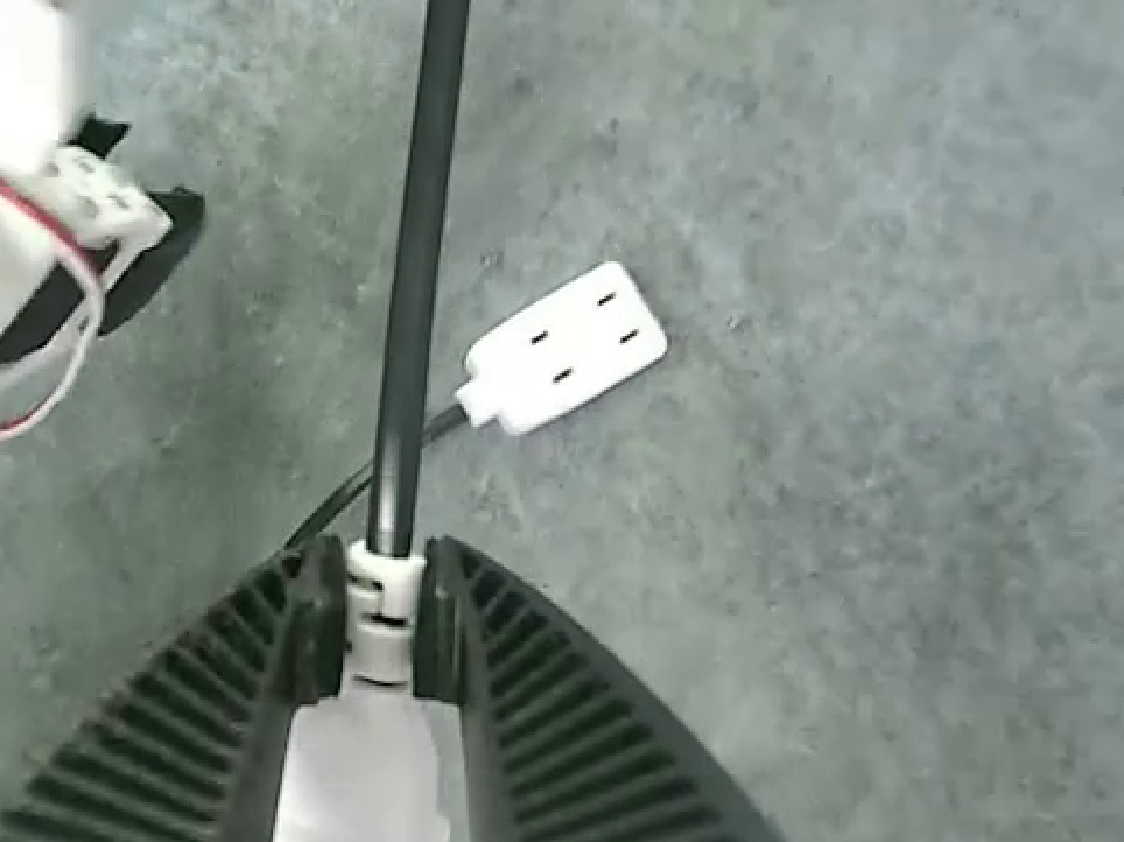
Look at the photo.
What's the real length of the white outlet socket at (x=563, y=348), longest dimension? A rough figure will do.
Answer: Probably 2 in.
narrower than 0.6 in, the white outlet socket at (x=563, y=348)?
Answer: No.
